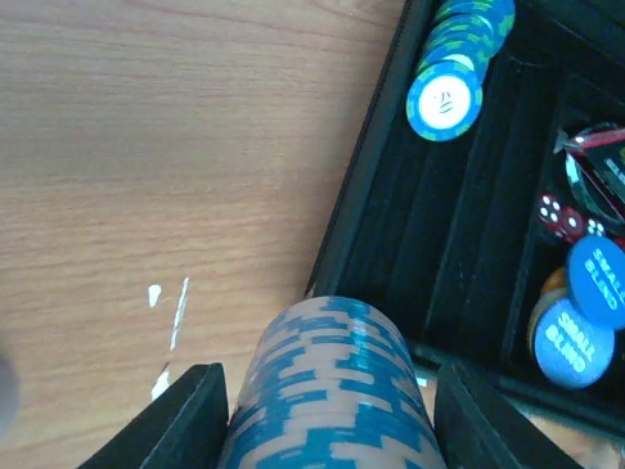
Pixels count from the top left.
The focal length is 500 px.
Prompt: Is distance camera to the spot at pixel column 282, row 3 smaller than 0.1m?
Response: no

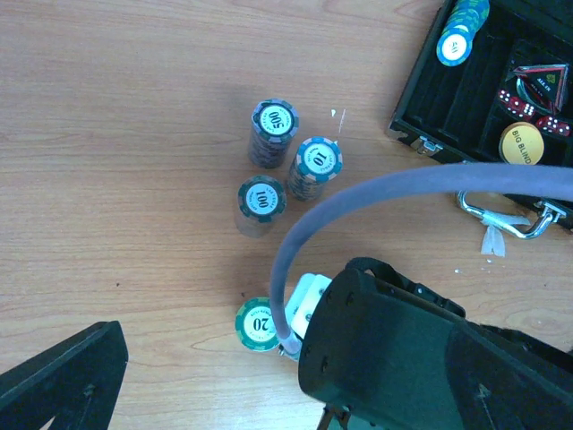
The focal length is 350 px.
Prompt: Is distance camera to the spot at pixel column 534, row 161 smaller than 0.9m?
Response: yes

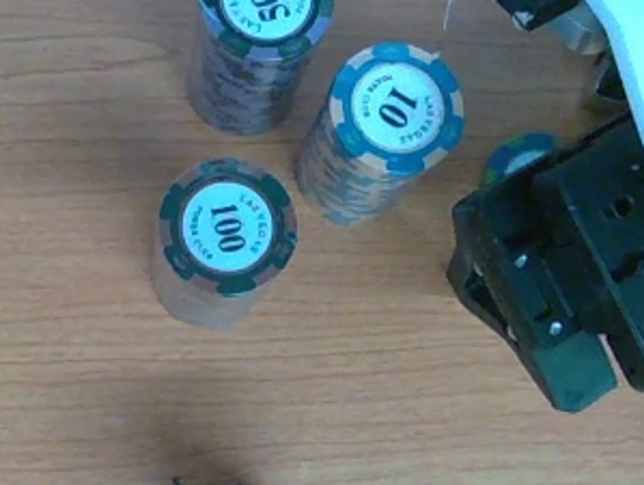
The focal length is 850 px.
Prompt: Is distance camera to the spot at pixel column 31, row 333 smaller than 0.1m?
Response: no

